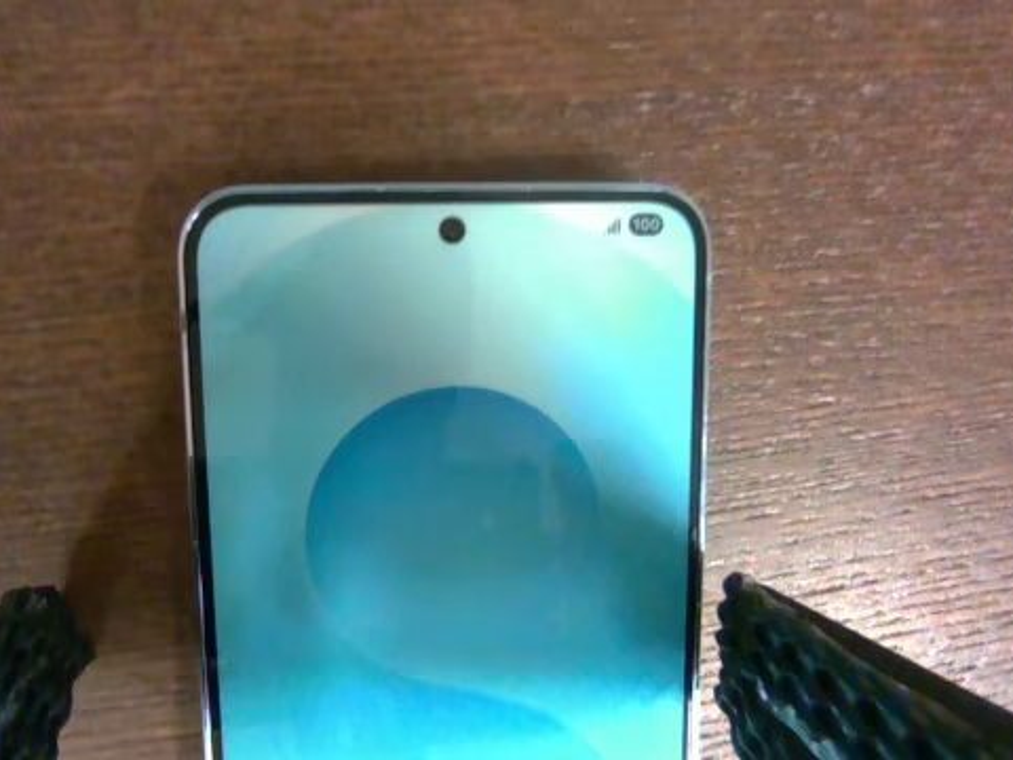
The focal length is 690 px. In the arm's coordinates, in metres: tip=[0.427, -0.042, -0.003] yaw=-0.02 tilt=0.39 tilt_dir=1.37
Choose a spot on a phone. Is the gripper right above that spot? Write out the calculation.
Phone: pixel (446, 486)
Going straight down, the gripper lands at: (397, 623)
Offset right in the picture ≈ 0.007 m
Offset up in the picture ≈ 0.020 m
Picture right, in the arm's axes = (cos(yaw), sin(yaw)) = (cos(-0.02), sin(-0.02)) = (1.000, -0.020)
Picture up, in the arm's axes = (-sin(yaw), cos(yaw)) = (0.020, 1.000)
Move = offset right × picture right + offset up × picture up = 0.007 × (1.000, -0.020) + 0.020 × (0.020, 1.000) = (0.007, 0.020) m
Goal = tip + move = (0.427, -0.042) + (0.007, 0.020) = (0.434, -0.022) m
Distance to move = √(0.007² + 0.020²) = 0.021 m
Lined up (within 0.02 m)? 0.021 ≥ 0.02, so no
